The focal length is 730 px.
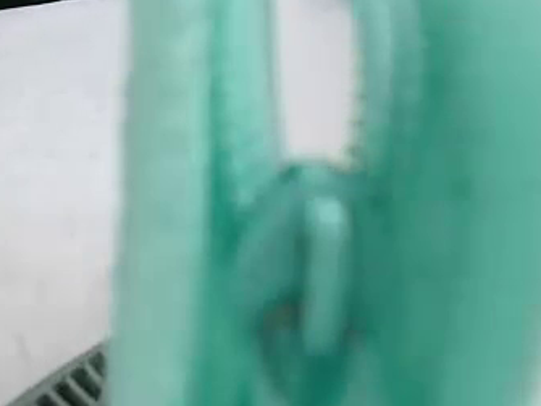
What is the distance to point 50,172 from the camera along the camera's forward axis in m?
0.33

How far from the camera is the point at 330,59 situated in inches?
16.81

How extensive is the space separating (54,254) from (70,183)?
44mm

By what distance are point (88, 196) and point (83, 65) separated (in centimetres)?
10.3

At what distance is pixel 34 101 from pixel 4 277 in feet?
0.39

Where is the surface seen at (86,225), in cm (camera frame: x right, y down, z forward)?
(-8.0, 1.0, 31.2)

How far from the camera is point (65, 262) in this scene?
0.30 meters

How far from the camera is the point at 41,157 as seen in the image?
33.8 cm

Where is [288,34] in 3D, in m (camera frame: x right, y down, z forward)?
(0.010, -0.100, 0.440)

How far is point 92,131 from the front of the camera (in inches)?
14.02

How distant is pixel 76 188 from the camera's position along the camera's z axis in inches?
12.90

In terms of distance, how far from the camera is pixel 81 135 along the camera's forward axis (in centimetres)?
35.4

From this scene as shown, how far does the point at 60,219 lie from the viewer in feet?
1.03

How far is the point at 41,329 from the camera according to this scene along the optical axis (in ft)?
0.89

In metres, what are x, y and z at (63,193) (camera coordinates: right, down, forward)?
(-0.094, -0.004, 0.324)

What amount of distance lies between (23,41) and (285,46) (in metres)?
0.15
